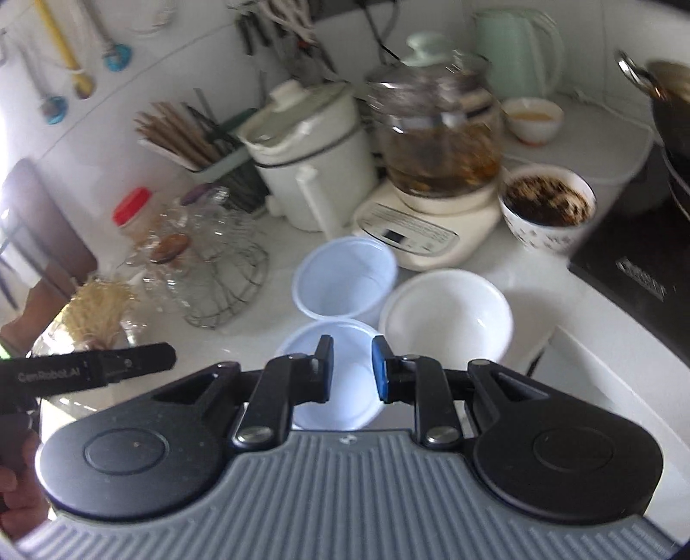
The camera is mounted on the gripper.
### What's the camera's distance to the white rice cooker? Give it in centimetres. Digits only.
38.0

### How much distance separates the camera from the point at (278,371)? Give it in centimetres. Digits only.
8.2

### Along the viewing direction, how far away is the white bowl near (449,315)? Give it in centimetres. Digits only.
31.3

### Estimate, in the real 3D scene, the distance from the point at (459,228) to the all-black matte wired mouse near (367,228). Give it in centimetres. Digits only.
all-black matte wired mouse not visible

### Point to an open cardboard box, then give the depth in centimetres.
not found

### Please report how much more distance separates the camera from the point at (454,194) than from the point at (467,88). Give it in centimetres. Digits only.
8.5

